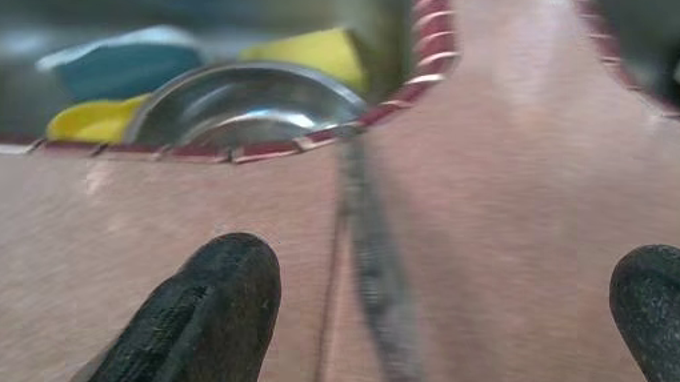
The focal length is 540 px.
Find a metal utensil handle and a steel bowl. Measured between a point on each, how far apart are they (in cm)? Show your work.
Metal utensil handle: at (384, 289), depth ~ 13.2 cm
Steel bowl: at (236, 103), depth ~ 31.9 cm
Offset in the image plane ~ 13.1 cm
Depth offset = 31.9 - 13.2 = 18.7 cm
Total distance = sqrt(offset in the image plane**2 + depth offset**2) = sqrt(13.1**2 + 18.7**2) = 22.8 cm
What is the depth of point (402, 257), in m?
0.140
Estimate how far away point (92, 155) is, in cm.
16.2
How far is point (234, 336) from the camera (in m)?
0.078
